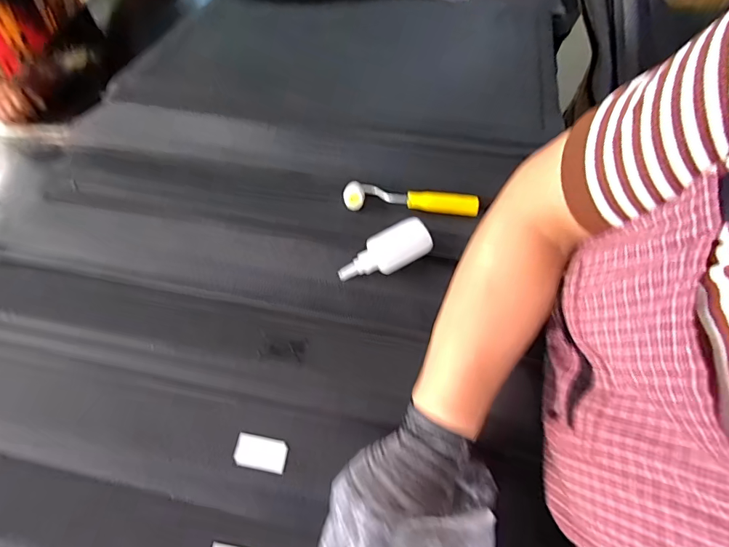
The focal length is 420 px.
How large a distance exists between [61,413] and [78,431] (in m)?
0.033

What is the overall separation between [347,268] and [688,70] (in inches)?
14.20

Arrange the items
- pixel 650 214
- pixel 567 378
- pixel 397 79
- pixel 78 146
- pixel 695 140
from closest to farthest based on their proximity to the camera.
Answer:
pixel 695 140, pixel 650 214, pixel 567 378, pixel 78 146, pixel 397 79

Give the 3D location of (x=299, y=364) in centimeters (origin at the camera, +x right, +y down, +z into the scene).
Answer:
(-7.3, 10.2, 47.1)

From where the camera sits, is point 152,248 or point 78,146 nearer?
point 152,248

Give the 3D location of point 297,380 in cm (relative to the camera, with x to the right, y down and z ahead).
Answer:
(-7.5, 11.8, 46.3)

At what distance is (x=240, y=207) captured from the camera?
59.3 cm

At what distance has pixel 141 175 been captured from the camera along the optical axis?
2.036 feet

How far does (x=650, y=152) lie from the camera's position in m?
0.265

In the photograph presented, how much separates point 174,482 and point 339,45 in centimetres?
77.8

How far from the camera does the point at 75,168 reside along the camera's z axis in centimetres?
62.1

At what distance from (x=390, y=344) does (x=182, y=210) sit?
1.133ft

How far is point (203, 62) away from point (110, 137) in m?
0.234

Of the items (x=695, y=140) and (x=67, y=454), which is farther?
(x=67, y=454)

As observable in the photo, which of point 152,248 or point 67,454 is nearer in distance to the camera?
point 67,454

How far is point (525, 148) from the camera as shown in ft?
2.071

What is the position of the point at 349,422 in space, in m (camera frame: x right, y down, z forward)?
(-0.016, 0.156, 0.439)

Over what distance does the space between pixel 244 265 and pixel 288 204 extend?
0.387 ft

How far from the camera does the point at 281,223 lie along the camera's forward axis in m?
0.580

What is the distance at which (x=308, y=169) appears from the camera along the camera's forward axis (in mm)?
655

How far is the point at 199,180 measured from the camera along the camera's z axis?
614 mm

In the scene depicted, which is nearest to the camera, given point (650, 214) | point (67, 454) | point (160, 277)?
point (650, 214)

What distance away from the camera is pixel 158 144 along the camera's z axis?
66.1cm
